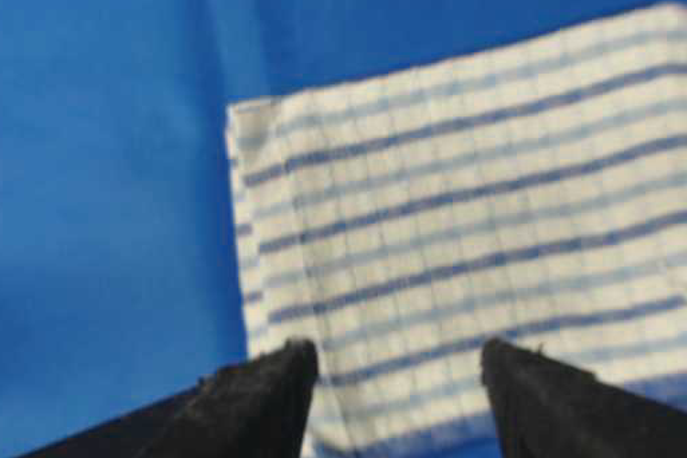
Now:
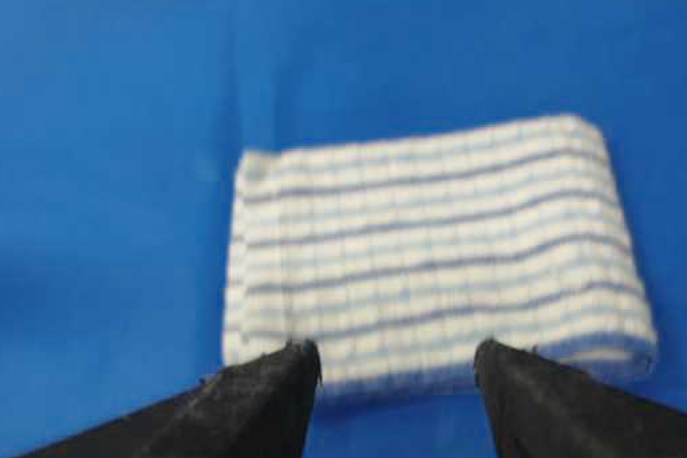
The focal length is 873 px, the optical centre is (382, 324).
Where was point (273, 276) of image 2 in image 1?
[299, 288]
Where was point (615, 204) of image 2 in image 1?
out of view
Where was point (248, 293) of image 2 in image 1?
[270, 315]
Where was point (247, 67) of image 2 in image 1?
out of view
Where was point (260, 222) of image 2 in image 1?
[270, 210]
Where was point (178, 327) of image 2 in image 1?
[193, 357]
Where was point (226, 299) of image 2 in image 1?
[245, 323]
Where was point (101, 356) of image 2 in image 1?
[107, 404]
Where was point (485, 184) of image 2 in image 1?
[558, 123]
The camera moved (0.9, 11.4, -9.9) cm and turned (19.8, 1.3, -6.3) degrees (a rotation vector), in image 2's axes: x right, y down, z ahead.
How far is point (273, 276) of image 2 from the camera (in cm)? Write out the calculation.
Match in image 1: (299, 288)
Lens distortion: small
Without the rotation = (299, 288) rotated by (-19.8, -1.3, 6.3) degrees = (262, 587)
Shift in y = 587 - 276 = 311 px
Pixels from centre = 587 - 324 = 263 px
Depth = (focal length * move down - pixels from centre * move ahead) / shift = (873 * 11.4 - 263 * (-9.9)) / 311 = (9952.2 - (-2603.7)) / 311 = 12555.9 / 311 = 40.4 cm
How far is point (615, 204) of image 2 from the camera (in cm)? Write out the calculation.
Match in image 1: out of view, so can't triangulate
Depth by eye ≈ 40.7 cm
